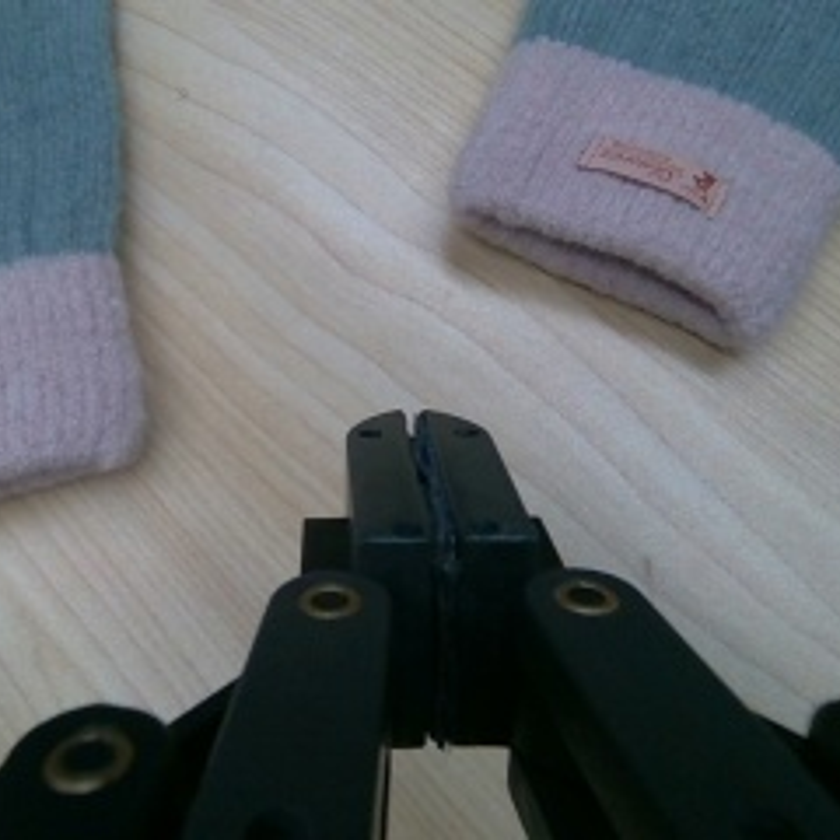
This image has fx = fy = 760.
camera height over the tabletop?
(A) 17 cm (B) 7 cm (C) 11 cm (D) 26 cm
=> A
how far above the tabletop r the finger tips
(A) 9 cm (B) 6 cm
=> B
